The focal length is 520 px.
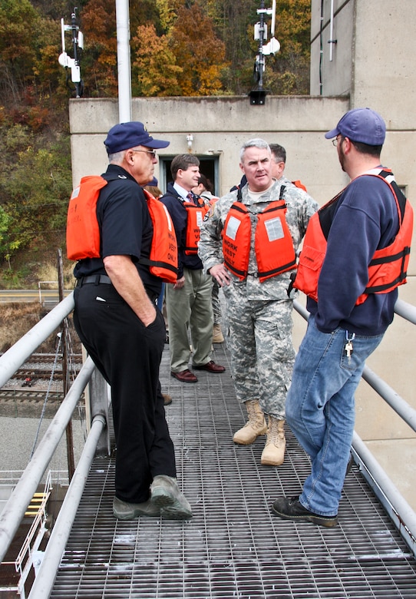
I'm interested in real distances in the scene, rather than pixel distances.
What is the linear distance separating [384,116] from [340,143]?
7337mm

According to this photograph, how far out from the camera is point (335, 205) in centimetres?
224

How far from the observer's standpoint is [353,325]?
2.20 m

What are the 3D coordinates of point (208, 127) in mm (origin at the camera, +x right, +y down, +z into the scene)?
(7, -2934, 8867)

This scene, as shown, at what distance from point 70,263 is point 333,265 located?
3198 centimetres

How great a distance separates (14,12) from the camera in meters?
38.5

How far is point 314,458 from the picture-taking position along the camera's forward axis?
8.26ft

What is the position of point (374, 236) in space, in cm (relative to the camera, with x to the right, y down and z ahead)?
(65, -25, 203)

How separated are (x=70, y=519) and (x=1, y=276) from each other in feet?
110

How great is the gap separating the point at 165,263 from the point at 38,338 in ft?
2.69

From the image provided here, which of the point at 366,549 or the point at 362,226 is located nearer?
the point at 362,226

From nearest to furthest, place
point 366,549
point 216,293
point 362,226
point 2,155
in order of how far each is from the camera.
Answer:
point 362,226
point 366,549
point 216,293
point 2,155

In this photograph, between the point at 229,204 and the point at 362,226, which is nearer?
the point at 362,226

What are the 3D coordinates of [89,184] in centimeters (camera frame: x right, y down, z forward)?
(-53, -51, 231)

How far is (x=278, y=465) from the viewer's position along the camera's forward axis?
320 cm

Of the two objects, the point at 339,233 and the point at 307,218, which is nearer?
the point at 339,233

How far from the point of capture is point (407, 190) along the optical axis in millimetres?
8961

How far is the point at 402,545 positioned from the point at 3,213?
3660cm

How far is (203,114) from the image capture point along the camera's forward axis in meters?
8.82

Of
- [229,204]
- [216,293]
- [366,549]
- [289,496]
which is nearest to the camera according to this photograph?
[366,549]

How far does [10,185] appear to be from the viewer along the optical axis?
36500 mm

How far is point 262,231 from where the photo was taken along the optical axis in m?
3.17

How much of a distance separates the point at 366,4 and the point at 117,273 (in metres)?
8.28
